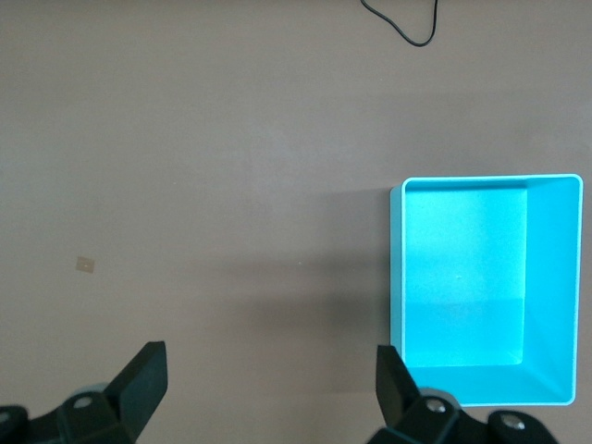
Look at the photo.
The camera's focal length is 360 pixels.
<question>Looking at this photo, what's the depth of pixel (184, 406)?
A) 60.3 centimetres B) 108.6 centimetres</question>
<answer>A</answer>
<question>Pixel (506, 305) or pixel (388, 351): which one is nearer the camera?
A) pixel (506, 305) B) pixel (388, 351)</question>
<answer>B</answer>
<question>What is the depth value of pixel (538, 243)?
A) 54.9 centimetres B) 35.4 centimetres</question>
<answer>A</answer>
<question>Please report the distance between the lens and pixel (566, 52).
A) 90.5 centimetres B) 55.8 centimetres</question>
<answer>B</answer>
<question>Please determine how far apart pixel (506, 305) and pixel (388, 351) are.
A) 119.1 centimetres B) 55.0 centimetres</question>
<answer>B</answer>
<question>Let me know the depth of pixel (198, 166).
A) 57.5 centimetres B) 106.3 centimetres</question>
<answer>A</answer>
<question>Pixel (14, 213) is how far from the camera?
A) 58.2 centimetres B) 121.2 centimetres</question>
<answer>A</answer>
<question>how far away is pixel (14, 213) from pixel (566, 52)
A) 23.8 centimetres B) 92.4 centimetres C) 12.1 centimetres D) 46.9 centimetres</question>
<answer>B</answer>
